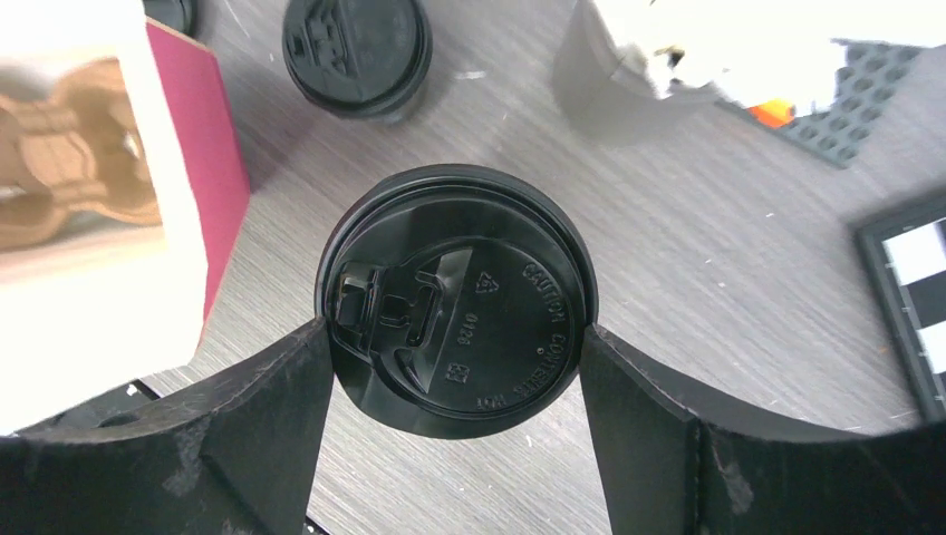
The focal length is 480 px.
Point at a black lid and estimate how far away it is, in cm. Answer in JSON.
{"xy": [457, 294], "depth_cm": 14.0}
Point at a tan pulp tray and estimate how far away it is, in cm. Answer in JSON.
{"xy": [74, 166], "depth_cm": 26.6}
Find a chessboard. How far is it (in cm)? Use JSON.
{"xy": [901, 240], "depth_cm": 34.7}
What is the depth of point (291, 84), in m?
0.385
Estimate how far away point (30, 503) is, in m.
0.048
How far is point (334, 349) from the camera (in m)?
0.140
